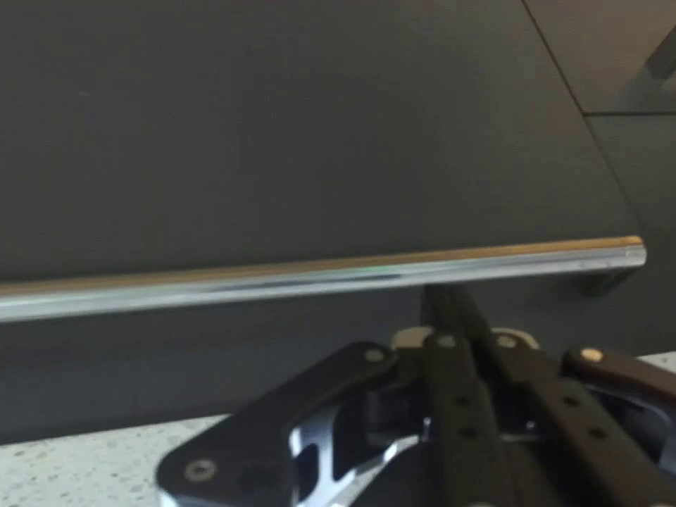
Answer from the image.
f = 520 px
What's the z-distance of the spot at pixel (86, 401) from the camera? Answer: approximately 0.194 m
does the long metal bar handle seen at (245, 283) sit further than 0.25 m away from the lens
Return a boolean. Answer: false
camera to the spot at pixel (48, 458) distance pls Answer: approximately 0.183 m
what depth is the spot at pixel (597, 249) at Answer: approximately 0.213 m
